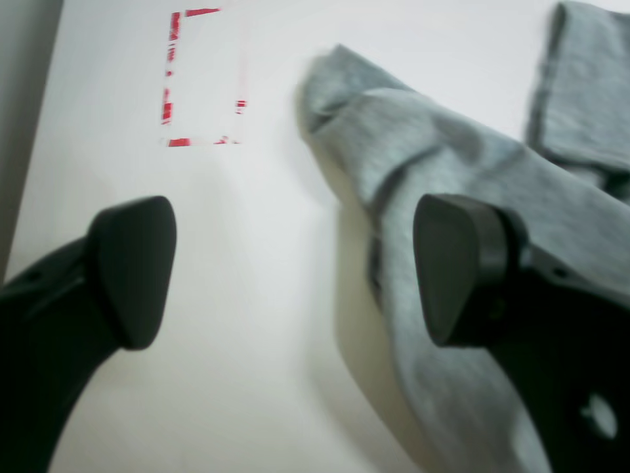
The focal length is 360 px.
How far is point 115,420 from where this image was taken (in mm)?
272

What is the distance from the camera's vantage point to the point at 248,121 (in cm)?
33.3

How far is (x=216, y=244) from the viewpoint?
0.985ft

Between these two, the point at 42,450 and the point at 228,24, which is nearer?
the point at 42,450

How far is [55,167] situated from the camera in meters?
0.37

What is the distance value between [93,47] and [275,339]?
41.1 centimetres

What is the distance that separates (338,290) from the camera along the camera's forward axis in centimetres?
26.6

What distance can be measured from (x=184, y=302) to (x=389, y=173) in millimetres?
193

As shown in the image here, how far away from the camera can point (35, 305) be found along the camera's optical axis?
59 millimetres

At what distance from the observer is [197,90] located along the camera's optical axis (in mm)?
358

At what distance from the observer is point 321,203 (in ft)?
0.96

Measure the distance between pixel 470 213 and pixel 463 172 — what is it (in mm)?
209

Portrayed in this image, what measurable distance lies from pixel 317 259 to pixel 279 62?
202mm

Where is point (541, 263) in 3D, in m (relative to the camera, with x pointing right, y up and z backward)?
(0.044, -0.005, -0.070)

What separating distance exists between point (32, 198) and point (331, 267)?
33.0 centimetres

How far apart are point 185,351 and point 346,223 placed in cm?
16.2

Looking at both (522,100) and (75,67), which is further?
(75,67)

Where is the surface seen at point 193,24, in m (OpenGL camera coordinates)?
(-0.133, 0.233, -0.389)

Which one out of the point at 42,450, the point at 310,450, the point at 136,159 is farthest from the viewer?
the point at 136,159

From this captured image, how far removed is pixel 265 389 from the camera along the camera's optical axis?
0.26 m

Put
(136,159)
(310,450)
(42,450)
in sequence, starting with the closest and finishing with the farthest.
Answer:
(42,450)
(310,450)
(136,159)

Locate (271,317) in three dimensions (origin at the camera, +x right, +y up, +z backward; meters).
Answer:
(-0.033, -0.062, -0.271)

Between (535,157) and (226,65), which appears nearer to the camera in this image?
(535,157)
